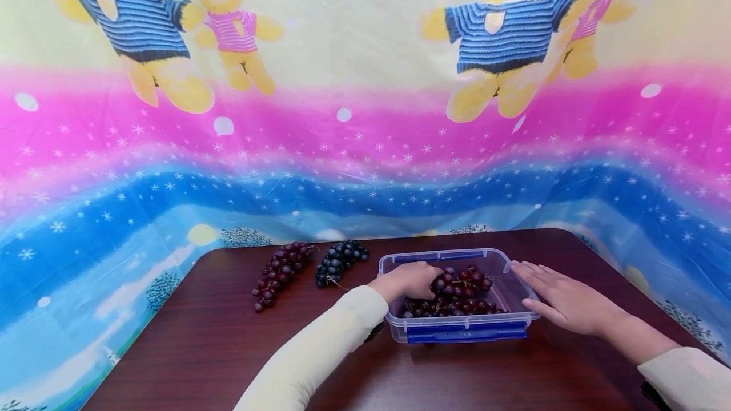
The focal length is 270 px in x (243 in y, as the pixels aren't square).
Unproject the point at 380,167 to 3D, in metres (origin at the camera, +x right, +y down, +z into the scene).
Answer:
(0.041, -0.090, 0.563)

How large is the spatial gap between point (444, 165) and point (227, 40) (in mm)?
469

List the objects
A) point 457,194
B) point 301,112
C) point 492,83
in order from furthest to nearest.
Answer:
point 457,194 → point 301,112 → point 492,83

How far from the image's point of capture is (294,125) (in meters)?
0.522

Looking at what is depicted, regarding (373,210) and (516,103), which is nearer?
(516,103)

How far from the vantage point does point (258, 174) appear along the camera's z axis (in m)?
0.597

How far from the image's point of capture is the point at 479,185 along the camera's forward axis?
24.91 inches

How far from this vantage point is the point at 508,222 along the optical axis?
0.726 metres

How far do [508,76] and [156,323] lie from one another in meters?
0.839

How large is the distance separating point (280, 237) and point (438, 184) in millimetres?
436

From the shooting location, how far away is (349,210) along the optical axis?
64.6cm

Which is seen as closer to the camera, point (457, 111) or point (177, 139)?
point (457, 111)

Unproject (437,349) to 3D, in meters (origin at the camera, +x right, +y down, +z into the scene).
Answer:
(0.132, 0.278, 0.467)

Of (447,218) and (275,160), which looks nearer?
(275,160)

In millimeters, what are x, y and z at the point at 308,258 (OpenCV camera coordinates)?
(-130, 145, 659)

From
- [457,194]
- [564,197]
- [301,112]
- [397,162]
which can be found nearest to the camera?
[301,112]

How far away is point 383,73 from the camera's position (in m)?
0.452

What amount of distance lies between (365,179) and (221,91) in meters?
0.336

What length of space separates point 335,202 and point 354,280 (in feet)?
0.708

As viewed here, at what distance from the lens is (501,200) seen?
685mm

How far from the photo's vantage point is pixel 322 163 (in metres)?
0.563

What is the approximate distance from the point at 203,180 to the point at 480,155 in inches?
23.94

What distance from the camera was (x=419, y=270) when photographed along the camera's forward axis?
48.0cm
